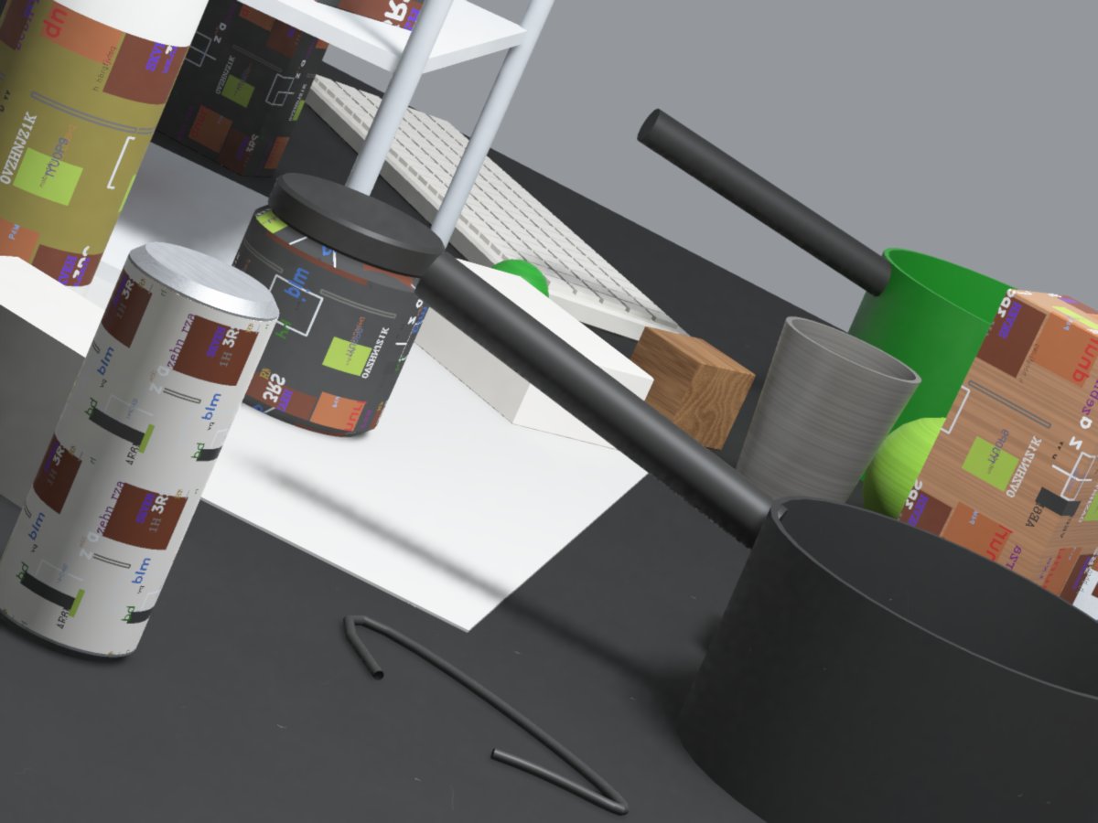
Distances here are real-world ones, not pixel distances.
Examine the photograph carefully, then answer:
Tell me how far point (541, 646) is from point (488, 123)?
58.0cm

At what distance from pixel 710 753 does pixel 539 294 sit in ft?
1.784

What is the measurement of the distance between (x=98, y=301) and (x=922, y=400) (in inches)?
21.20

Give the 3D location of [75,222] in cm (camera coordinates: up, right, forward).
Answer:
(7.8, -19.5, 136.1)

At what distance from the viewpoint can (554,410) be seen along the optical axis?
1665 mm

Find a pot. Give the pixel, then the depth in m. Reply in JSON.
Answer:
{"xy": [826, 655], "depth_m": 1.228}

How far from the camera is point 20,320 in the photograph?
1.217 meters

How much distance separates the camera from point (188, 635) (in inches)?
45.79

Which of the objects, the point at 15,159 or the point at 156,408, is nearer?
the point at 156,408

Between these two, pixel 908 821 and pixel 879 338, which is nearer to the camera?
pixel 908 821

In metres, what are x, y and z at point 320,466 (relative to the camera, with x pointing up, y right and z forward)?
(-0.024, -0.099, 1.434)

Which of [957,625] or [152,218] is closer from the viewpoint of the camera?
[957,625]

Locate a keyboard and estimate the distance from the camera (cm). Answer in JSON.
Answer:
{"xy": [491, 213], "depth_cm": 209.5}

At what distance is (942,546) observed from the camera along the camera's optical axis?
137.0cm

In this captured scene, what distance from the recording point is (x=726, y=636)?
1.279 m

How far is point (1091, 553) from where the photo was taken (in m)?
1.518

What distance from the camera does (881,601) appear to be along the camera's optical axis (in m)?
1.373

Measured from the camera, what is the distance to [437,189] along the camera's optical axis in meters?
2.089

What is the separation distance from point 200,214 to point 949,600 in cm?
55.9
